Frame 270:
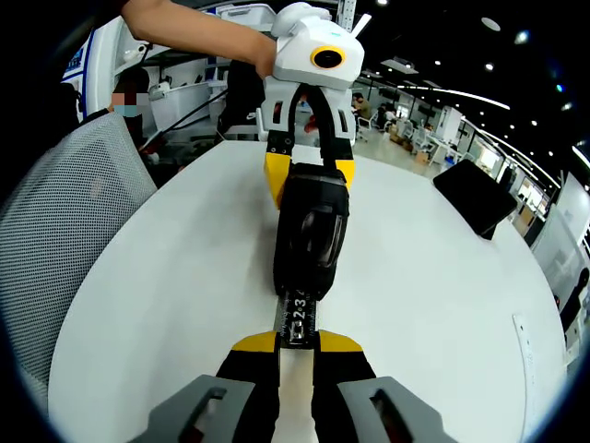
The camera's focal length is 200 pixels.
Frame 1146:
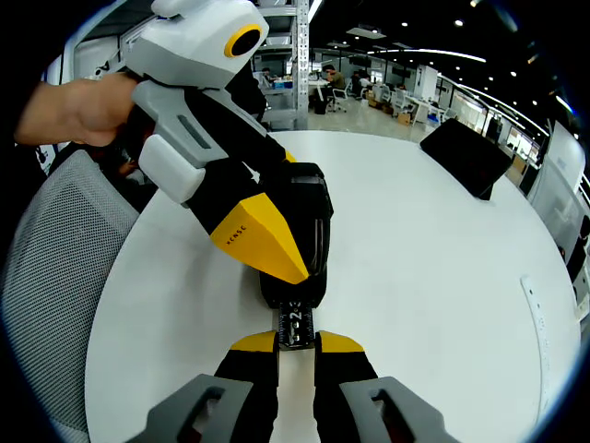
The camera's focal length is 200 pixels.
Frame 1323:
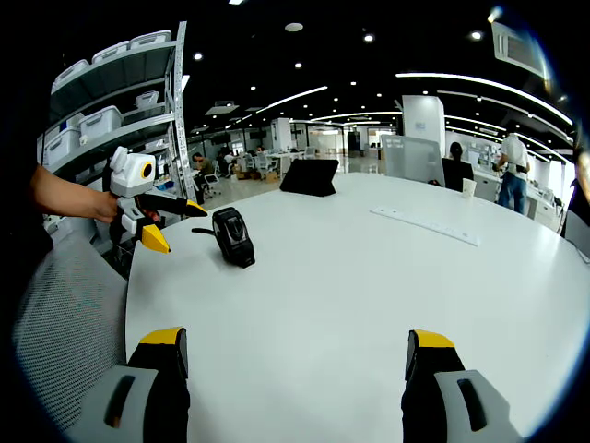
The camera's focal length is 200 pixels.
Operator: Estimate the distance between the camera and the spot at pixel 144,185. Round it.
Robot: Roughly 23 centimetres.
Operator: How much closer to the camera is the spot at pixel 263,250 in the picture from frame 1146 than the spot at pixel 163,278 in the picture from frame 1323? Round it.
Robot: 21 centimetres.
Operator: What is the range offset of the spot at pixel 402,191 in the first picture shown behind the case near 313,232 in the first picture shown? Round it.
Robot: Roughly 23 centimetres.
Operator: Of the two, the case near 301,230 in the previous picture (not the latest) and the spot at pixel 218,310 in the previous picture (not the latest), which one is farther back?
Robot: The spot at pixel 218,310 in the previous picture (not the latest).
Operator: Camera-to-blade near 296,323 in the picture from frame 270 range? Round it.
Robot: Roughly 12 centimetres.
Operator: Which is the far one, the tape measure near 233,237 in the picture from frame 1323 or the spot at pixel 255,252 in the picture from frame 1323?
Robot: The spot at pixel 255,252 in the picture from frame 1323.
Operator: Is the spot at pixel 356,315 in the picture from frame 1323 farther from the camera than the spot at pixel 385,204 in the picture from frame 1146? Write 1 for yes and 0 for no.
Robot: 0
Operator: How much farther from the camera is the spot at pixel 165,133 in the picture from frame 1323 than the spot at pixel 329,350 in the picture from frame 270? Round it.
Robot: 105 centimetres.
